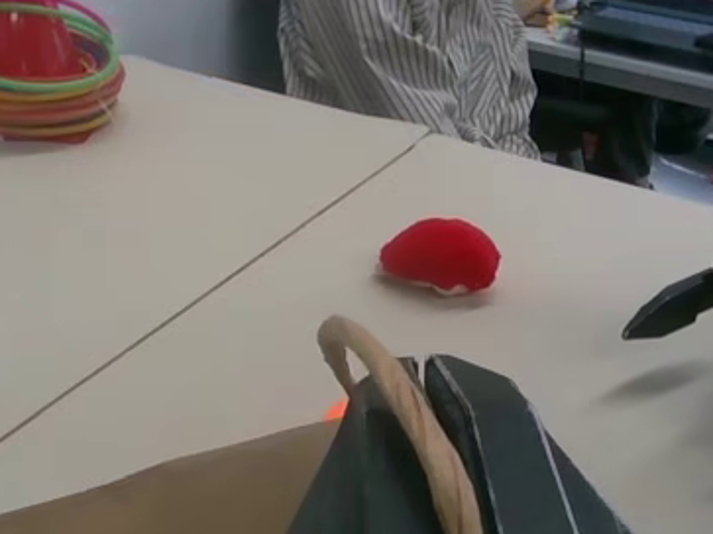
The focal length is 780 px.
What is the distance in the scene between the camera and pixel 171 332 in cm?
45.8

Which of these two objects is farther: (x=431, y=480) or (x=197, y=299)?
(x=197, y=299)

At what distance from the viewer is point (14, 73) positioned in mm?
708

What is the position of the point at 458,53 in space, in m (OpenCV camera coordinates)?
(0.140, -0.297, 1.117)

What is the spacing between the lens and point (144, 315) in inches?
18.52

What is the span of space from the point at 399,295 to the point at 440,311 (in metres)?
0.031

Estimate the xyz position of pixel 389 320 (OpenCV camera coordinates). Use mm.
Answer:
(20, 34, 487)

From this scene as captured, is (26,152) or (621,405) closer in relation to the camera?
(621,405)

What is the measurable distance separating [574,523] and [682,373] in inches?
16.95

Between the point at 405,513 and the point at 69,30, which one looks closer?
the point at 405,513

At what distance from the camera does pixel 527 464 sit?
0.226ft

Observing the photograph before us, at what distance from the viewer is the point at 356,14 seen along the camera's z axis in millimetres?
1080

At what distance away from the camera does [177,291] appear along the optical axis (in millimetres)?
499

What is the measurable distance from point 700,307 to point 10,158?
21.72 inches

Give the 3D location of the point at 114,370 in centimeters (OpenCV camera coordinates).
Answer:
(-13.3, 5.7, 42.1)

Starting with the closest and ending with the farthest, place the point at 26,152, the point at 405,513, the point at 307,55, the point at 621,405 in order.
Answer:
the point at 405,513, the point at 621,405, the point at 26,152, the point at 307,55

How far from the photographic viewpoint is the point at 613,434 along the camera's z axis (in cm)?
40.4

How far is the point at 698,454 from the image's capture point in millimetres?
396

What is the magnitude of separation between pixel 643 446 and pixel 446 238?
17.7cm

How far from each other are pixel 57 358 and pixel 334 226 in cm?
24.3

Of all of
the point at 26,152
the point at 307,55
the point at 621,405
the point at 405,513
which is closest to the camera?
the point at 405,513

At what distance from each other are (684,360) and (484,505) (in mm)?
446

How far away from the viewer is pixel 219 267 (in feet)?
1.737
